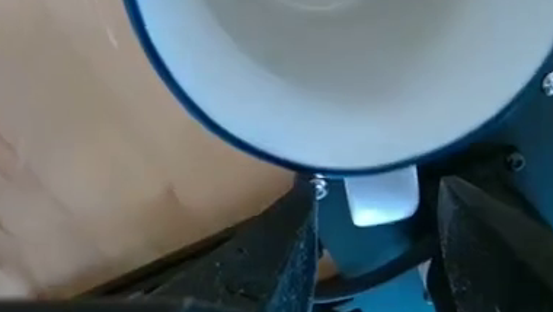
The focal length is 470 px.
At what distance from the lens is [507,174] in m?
0.179

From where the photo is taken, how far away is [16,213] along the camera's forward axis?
235mm

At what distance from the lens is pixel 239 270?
6.8 centimetres

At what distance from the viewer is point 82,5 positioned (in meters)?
0.190

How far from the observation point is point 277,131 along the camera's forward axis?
0.105 meters

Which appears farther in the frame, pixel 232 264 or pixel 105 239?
pixel 105 239

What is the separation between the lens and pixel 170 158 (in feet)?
0.732

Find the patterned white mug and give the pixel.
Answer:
[351,8]

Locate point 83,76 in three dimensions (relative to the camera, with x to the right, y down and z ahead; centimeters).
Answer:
(-7.9, -3.3, 20.4)

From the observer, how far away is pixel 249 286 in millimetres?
63

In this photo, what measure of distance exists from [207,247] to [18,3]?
13.2 cm

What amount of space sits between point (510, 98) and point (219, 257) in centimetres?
7.1

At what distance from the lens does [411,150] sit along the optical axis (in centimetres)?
10.5

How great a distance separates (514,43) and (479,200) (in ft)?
0.121

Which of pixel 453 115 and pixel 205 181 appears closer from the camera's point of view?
pixel 453 115

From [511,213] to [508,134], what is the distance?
123 millimetres

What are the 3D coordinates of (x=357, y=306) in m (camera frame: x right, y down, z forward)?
(0.041, 0.074, 0.238)

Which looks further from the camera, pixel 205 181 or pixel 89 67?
pixel 205 181
